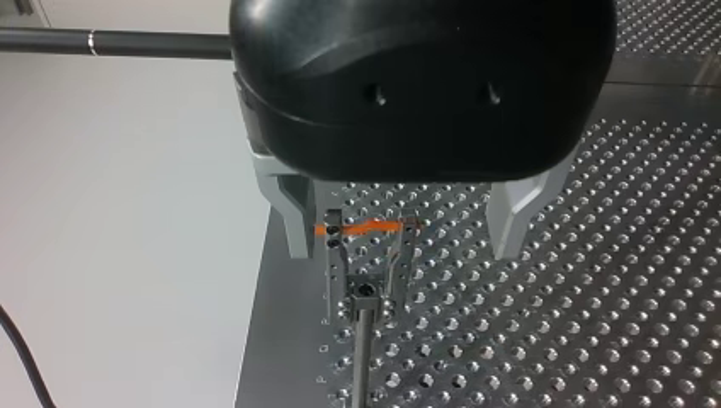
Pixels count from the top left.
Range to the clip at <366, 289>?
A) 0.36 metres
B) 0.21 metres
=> B)
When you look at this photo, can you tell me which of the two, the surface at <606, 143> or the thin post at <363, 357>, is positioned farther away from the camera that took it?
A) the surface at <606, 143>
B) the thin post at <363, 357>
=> A)
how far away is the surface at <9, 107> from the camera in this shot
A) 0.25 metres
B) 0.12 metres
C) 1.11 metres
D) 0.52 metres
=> D)
